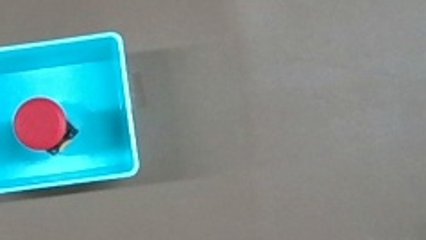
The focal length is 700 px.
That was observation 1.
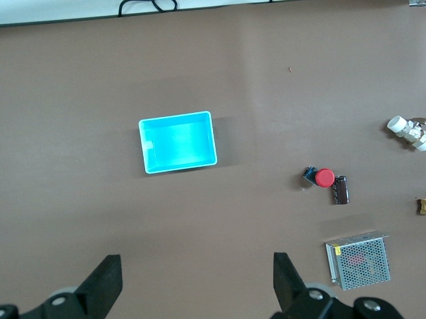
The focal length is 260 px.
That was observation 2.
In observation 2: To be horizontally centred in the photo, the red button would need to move left.
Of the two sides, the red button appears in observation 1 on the left.
